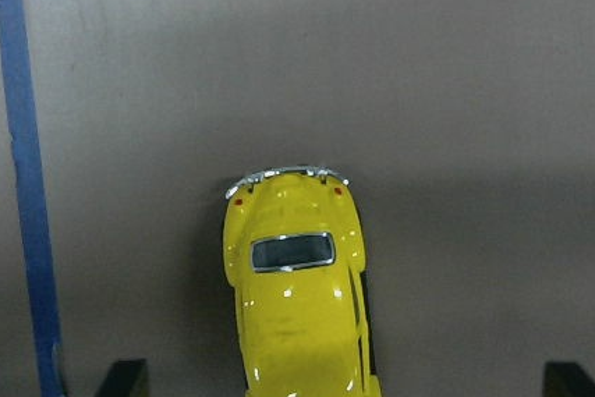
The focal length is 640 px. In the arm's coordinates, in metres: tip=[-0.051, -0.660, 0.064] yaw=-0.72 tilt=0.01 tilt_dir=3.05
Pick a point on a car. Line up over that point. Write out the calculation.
Car: at (293, 237)
Where the gripper would land: (331, 322)
Offset right in the picture ≈ -0.012 m
Offset up in the picture ≈ 0.026 m
Picture right, in the arm's axes = (cos(yaw), sin(yaw)) = (cos(-0.72), sin(-0.72)) = (0.752, -0.659)
Picture up, in the arm's axes = (-sin(yaw), cos(yaw)) = (0.659, 0.752)
Move = offset right * picture right + offset up * picture up = -0.012 * (0.752, -0.659) + 0.026 * (0.659, 0.752) = (0.008, 0.027) m
New position = tip + move = (-0.051, -0.660) + (0.008, 0.027) = (-0.043, -0.633) m
Length of the move = sqrt(0.008^2 + 0.027^2) = 0.028 m
Lined up to begin with (within 0.02 m)? 0.028 >= 0.02, so no
